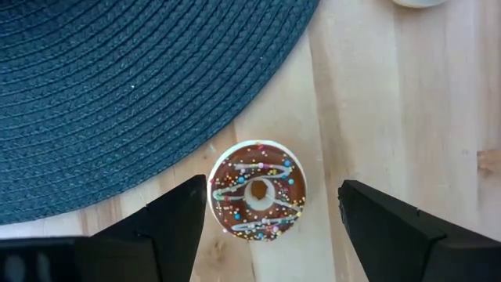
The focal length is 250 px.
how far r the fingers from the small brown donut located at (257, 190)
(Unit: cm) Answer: ~1.5 cm
